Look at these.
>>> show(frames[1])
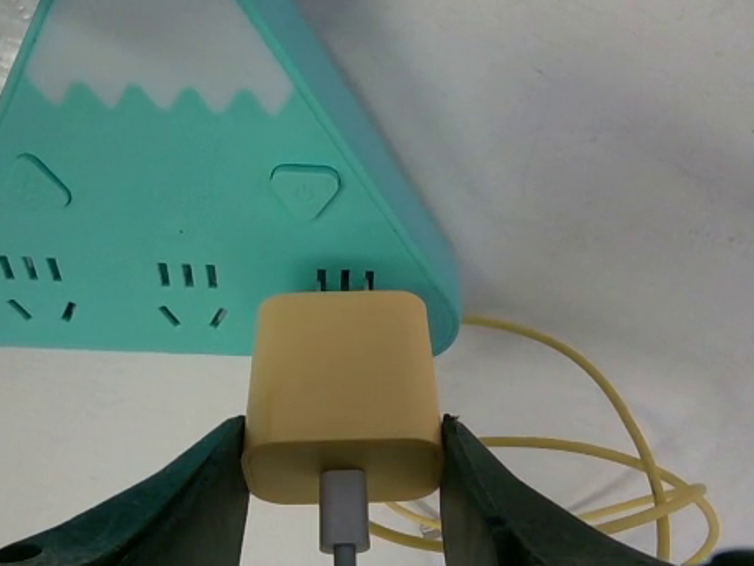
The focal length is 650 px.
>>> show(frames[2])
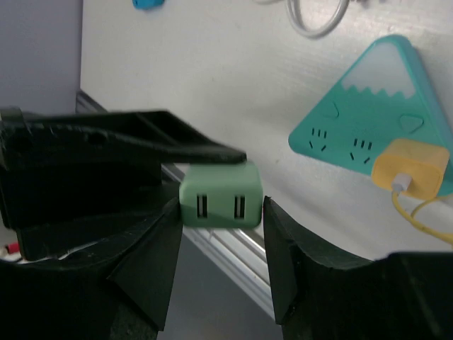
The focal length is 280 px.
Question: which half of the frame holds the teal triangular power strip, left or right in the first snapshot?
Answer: Left

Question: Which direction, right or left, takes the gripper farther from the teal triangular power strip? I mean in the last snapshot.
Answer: Left

